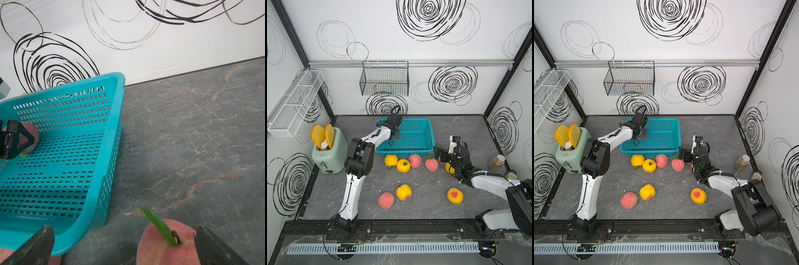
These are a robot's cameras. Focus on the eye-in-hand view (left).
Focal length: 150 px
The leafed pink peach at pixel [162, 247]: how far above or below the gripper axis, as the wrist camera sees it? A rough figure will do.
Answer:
Down: 55 millimetres.
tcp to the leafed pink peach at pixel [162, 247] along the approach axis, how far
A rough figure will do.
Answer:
About 12 millimetres.
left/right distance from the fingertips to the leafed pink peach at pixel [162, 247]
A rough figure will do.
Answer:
Right: 33 millimetres.
